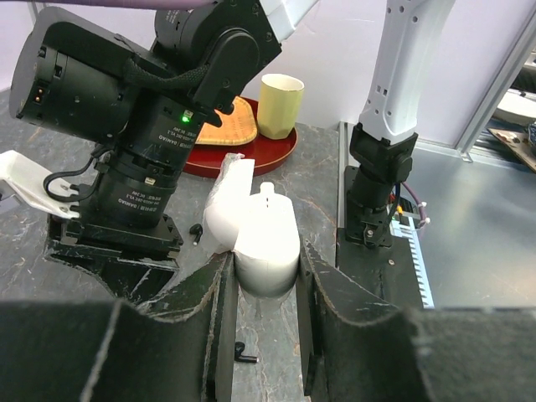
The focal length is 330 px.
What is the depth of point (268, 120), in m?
0.645
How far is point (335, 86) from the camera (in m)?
0.749
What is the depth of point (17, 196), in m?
0.216
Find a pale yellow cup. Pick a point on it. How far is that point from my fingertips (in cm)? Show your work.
Where the fingertips would meet: pixel (269, 243), depth ~ 14.9 cm
Pale yellow cup: pixel (281, 91), depth ~ 60.0 cm
Ahead = object depth - fingertip depth = 60.0 - 14.9 = 45.1 cm
Right of the fingertips ~ 1.8 cm
Down from the fingertips ~ -22.1 cm
Straight-line distance = sqrt(ahead**2 + right**2 + down**2) = sqrt(45.1**2 + 1.8**2 + (-22.1)**2) = 50.3 cm
